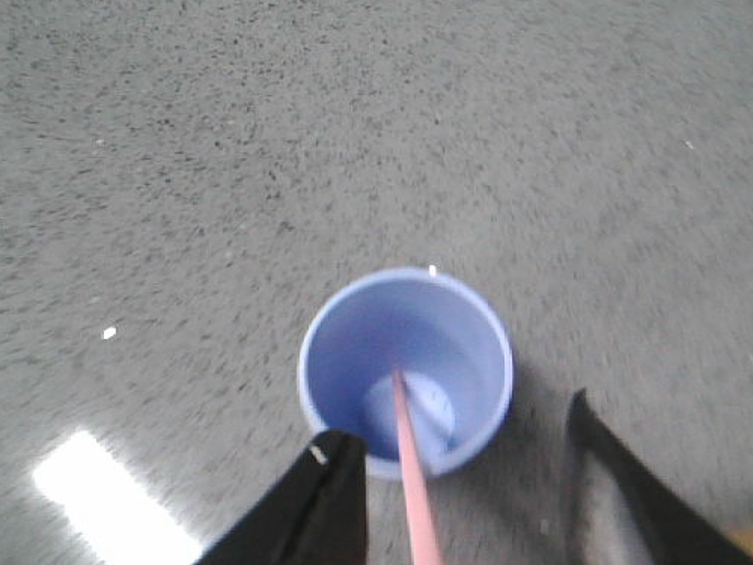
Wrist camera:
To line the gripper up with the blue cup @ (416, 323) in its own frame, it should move 1.7cm to the left and 5.8cm down.
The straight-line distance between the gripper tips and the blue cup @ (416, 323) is 19.8cm.
